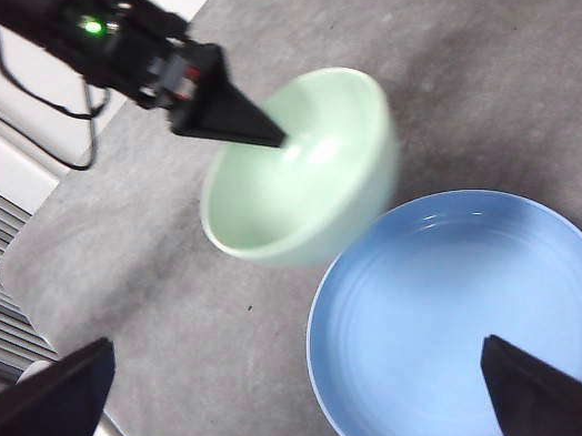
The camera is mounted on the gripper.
(1) For this image, determine the depth of pixel (x=117, y=57).
Solution: I'd estimate 31.9 cm.
(2) depth from camera for the bowl at (x=300, y=172)
Solution: Its depth is about 39.7 cm.
(3) depth from camera for pixel (x=94, y=52)
Solution: Roughly 31.8 cm.
(4) How far is it from pixel (x=117, y=57) over to the bowl at (x=300, y=172)?
Solution: 15.4 cm
(5) Of the plate at (x=467, y=335) and pixel (x=350, y=301), which has the smaller depth?
Solution: The closer one is the plate at (x=467, y=335).
(6) how much further is pixel (x=233, y=216) than pixel (x=339, y=425) from the cam
Solution: The gap is 6.0 cm.
(7) Compute the depth of pixel (x=16, y=300) in camera coordinates.
Solution: That's 66.0 cm.
(8) How far is pixel (x=33, y=14) from where the picture was taken?
Solution: That's 30.8 cm.
